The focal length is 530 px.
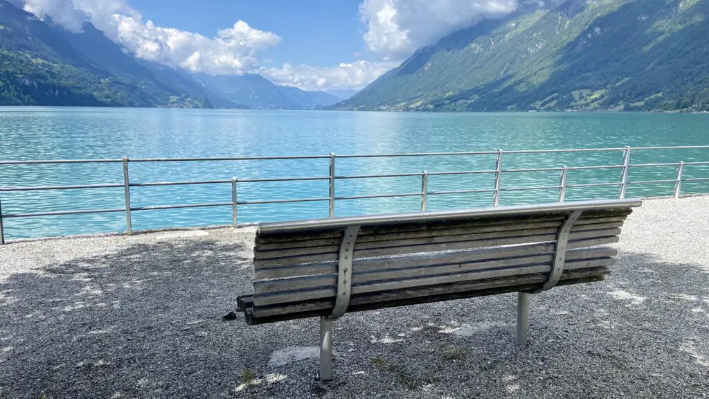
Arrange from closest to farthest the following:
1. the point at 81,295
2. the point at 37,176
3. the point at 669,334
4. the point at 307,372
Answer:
the point at 307,372, the point at 669,334, the point at 81,295, the point at 37,176

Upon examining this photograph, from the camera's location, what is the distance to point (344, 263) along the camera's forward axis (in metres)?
2.99

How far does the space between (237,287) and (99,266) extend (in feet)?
6.54

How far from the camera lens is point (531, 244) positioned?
11.6 feet

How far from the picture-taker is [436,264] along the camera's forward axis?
3270mm

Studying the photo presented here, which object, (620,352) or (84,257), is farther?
(84,257)

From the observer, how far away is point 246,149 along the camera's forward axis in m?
46.6

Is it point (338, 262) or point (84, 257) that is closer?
point (338, 262)

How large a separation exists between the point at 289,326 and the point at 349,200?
1812 cm

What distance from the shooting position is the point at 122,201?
2034cm

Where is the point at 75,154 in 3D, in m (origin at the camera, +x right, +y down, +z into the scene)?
(-20.19, -3.28, 38.34)

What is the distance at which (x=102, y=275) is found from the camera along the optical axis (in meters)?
6.11

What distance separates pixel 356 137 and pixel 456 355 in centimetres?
6064

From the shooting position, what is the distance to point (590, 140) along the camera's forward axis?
2398 inches

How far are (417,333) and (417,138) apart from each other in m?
58.5

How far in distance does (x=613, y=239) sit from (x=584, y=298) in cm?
189

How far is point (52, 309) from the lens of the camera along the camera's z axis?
4973mm

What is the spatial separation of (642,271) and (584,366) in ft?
10.6

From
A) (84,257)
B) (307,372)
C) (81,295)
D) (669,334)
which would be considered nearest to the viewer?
(307,372)

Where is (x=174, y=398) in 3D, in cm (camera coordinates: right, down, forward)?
(-113, 124, 332)

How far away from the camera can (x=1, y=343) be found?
4180mm

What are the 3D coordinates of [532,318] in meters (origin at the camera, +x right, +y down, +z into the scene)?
(1.59, 1.06, 4.75)
